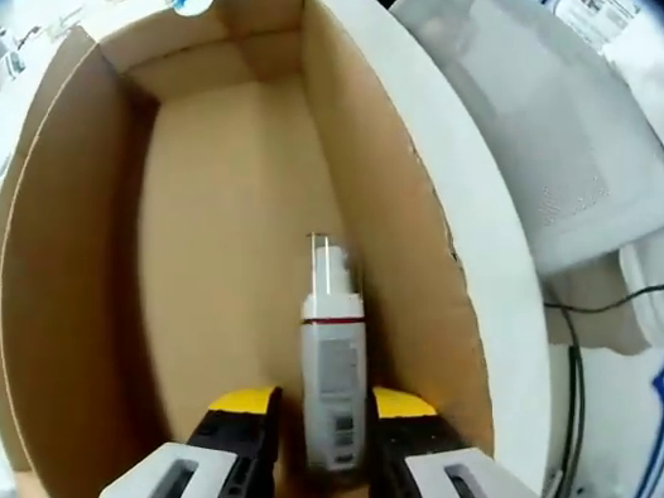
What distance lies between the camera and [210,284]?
13.3cm

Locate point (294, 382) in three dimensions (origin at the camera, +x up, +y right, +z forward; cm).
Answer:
(-6.9, -1.9, 12.4)

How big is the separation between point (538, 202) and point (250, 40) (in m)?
0.267

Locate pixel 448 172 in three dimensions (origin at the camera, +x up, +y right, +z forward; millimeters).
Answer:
(59, 88, 182)

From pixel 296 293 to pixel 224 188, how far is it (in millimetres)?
78

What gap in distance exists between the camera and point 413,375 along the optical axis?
94 mm

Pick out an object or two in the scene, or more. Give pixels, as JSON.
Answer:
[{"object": "clear cap", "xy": [321, 267]}, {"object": "chair", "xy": [538, 124]}, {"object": "black cable", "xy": [654, 288]}, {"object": "shoe box", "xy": [59, 249]}]

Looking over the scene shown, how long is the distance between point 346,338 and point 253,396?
4.3cm

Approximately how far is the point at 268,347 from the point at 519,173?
0.253m

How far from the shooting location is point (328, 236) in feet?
0.490

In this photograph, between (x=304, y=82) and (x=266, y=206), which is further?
(x=304, y=82)

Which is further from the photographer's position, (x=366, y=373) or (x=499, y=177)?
(x=499, y=177)

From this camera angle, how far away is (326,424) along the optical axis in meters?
0.084

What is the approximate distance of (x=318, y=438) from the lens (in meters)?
0.082

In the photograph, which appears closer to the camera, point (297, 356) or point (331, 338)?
point (331, 338)

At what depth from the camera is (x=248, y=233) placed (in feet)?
0.474

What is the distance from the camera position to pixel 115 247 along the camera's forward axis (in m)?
0.125

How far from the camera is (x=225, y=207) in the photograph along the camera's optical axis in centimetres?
14.7
